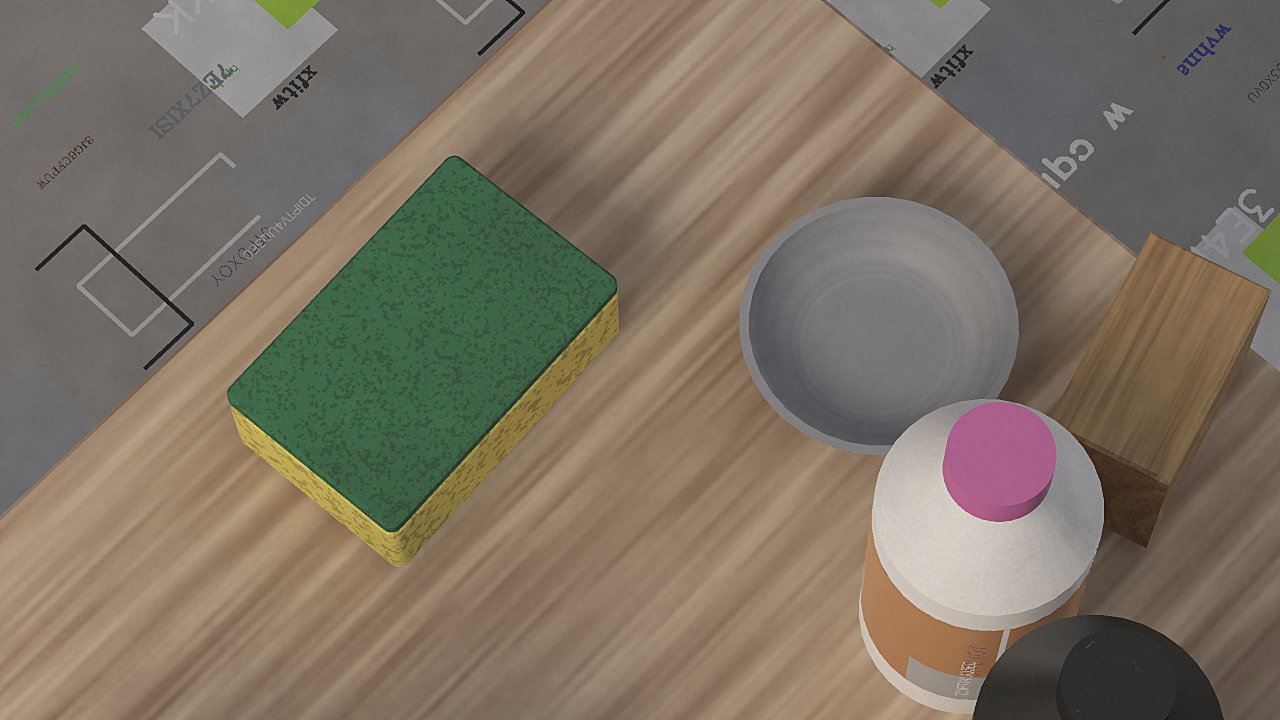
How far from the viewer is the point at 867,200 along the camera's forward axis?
115.1 cm

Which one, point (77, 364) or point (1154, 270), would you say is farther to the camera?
point (77, 364)

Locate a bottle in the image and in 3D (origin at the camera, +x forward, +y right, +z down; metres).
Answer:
(974, 545), at (1.008, 0.092, 0.051)

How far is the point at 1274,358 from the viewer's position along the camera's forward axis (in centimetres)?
199.0

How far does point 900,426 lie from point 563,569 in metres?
0.113

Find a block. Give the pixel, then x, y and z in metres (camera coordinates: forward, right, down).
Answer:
[1158, 378], at (1.087, 0.153, 0.005)

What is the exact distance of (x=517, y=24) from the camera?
207.1cm

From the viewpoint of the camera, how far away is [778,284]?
3.774ft

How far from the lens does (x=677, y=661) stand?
1.117 meters

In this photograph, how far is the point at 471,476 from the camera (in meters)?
1.124

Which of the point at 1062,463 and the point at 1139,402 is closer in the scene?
the point at 1062,463

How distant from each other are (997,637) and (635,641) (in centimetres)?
13.0

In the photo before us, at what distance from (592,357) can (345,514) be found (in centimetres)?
9.4

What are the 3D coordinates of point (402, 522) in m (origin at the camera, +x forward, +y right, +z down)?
(1.095, -0.071, 0.048)

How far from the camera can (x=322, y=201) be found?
6.664ft

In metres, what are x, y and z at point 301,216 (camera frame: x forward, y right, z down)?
(2.028, -0.187, -0.079)

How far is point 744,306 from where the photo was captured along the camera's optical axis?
1.138m

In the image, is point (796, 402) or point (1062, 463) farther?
point (796, 402)

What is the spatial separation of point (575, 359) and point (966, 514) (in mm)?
175
